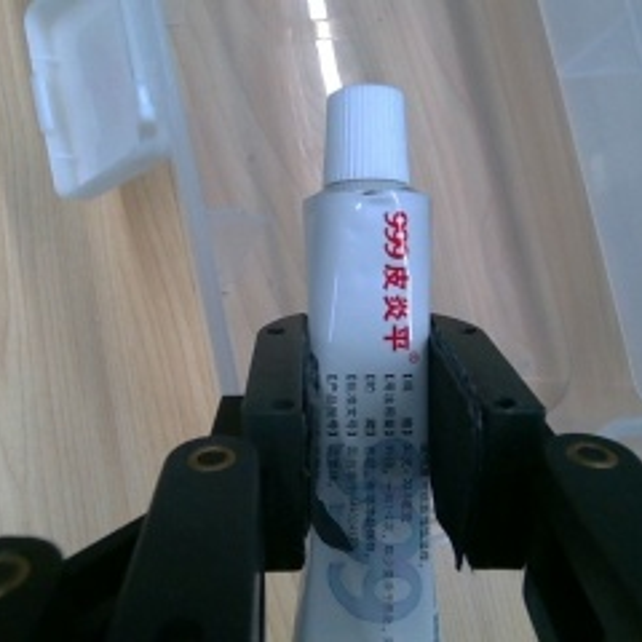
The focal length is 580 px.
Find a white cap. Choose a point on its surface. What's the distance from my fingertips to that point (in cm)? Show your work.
Where the fingertips would meet: pixel (363, 355), depth ≈ 11.2 cm
White cap: pixel (367, 132), depth ≈ 9.8 cm
Ahead = object depth − fingertip depth = 9.8 − 11.2 = -1.4 cm
Right of the fingertips ≈ 0.0 cm
Down from the fingertips ≈ -3.8 cm
Straight-line distance = √(ahead² + right² + down²) = √((-1.4)² + 0.0² + (-3.8)²) = 4.0 cm
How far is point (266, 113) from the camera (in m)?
0.270
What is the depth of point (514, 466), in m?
0.074
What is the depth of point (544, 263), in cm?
29.6
